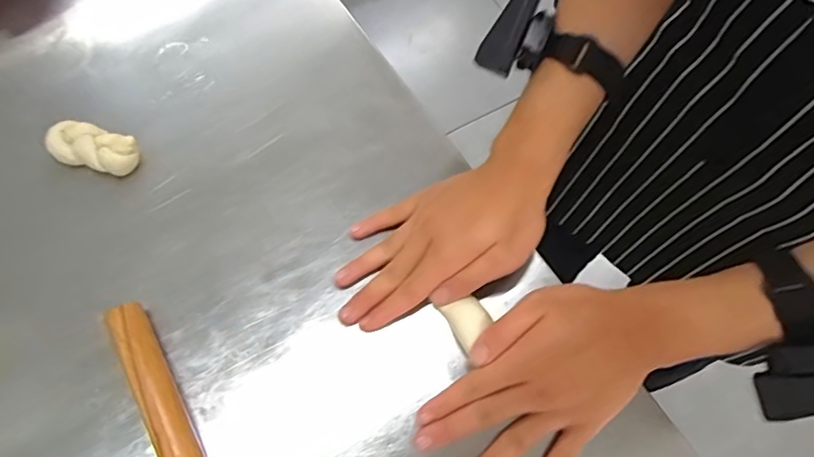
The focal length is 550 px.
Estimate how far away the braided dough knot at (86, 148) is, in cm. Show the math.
Edges: (44, 136), (140, 158)
Physical size: about 8.3 cm
Size in pixels = sqrt((140 - 44)^2 + (158 - 136)^2) = 98 px
Distance = focal length * physical size / size in pixels = 550 * 8.3 / 98 = 46.6 cm
